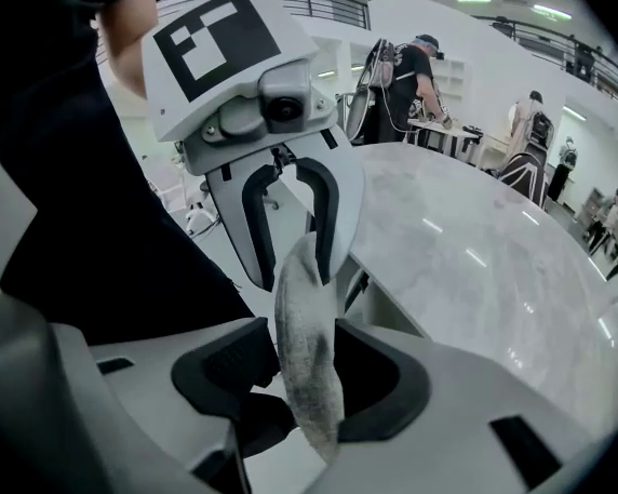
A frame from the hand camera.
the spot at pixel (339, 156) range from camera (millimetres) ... 115
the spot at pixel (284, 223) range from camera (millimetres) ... 1505
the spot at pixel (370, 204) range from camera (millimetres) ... 287
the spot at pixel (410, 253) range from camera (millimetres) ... 207
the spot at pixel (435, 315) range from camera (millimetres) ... 147
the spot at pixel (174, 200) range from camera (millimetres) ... 1218
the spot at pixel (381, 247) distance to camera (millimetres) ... 219
